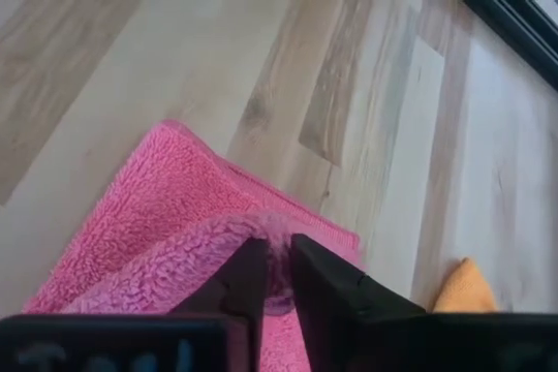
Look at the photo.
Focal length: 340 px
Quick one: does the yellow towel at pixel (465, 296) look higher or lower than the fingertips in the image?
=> lower
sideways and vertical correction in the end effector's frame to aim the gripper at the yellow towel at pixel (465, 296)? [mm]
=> right 164 millimetres, down 117 millimetres
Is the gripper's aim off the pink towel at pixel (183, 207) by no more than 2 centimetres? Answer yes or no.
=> no
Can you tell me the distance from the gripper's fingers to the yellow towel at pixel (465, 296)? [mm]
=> roughly 236 millimetres
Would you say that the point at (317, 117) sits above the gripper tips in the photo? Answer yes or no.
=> yes
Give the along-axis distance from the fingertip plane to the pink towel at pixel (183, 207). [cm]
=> roughly 7 centimetres
